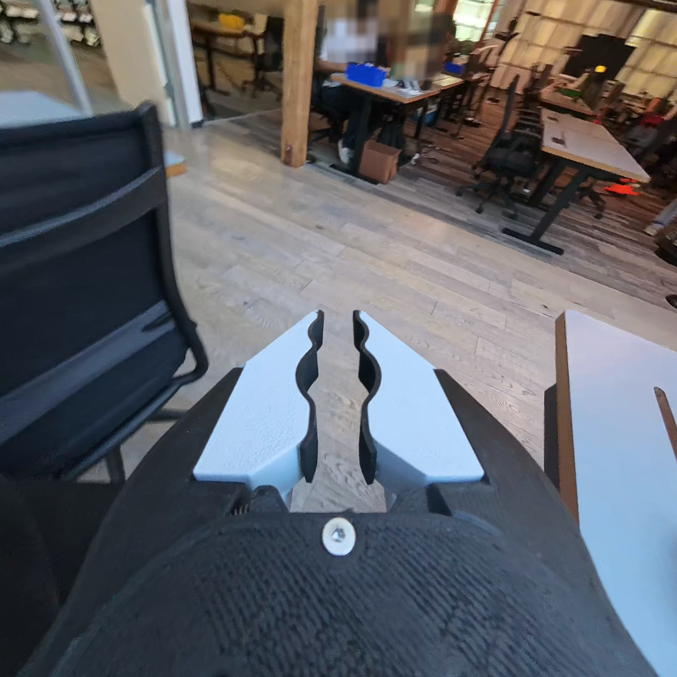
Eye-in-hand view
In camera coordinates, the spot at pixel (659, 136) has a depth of 297.5 cm.
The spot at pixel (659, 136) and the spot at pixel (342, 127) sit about 333.8 cm from each other.
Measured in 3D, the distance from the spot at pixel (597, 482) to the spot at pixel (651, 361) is 38.6 cm.
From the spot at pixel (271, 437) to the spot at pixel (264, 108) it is 540.7 cm.
